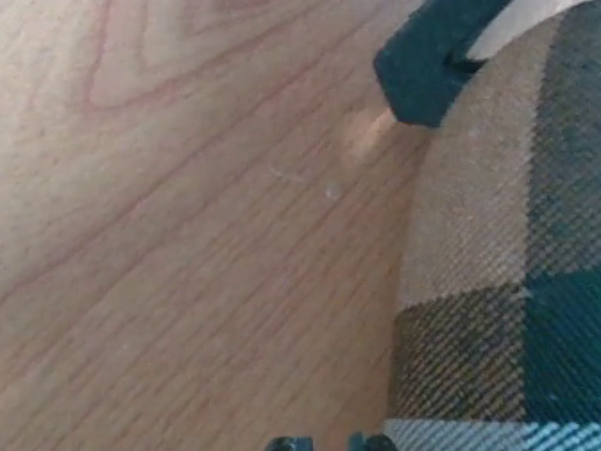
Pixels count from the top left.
Operator: What's the as-the-crow-flies distance from point (2, 92) to point (27, 246)? [millimetres] A rough figure will do. Write numbers in words.
Robot: Twenty-seven millimetres.
Operator: Is point (235, 249) more distant from the camera than 50 millimetres?
Robot: Yes.
Operator: Could you estimate how far point (2, 92) is from the camera? [millimetres] A rough figure will do. Write numbers in words.
Robot: One hundred twenty-one millimetres.
Operator: Which of the two, point (27, 246) or point (550, 97), is further from the camera?
Robot: Point (27, 246).
